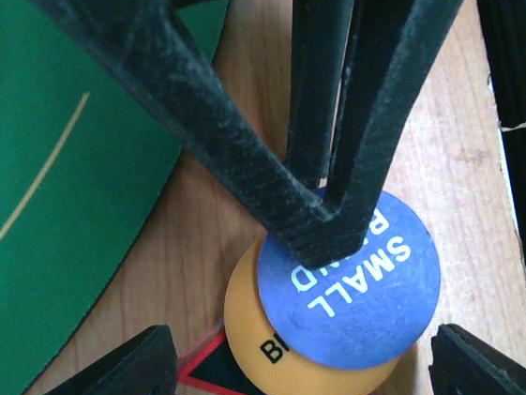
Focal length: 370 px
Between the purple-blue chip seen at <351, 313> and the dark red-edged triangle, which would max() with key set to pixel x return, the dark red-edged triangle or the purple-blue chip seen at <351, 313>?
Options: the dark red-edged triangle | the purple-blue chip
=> the purple-blue chip
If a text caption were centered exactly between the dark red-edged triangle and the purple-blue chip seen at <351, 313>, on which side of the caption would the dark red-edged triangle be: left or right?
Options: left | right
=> left
